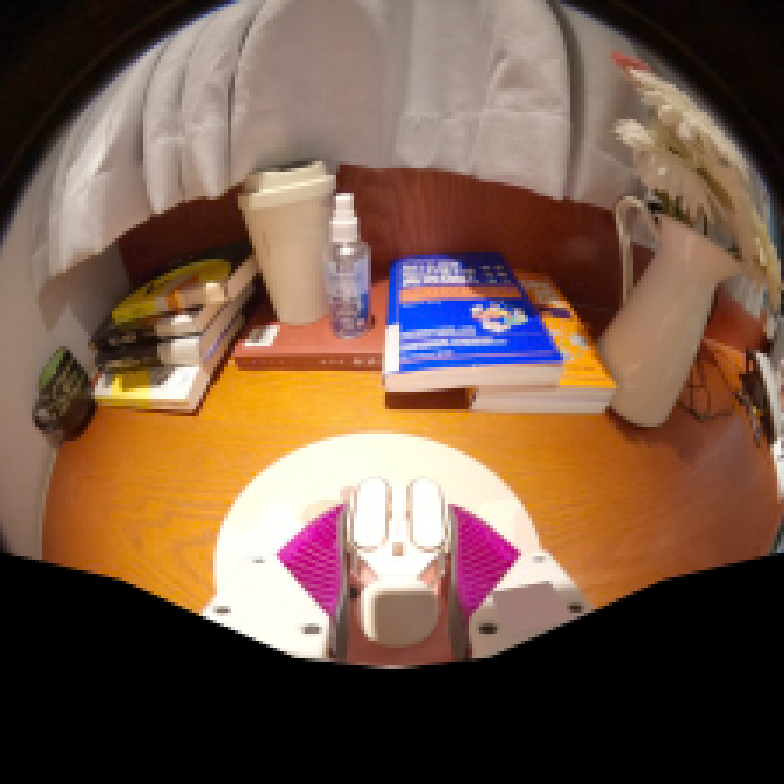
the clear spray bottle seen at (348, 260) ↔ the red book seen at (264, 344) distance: 13 centimetres
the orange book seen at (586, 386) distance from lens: 24 centimetres
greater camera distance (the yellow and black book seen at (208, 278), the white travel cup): the yellow and black book
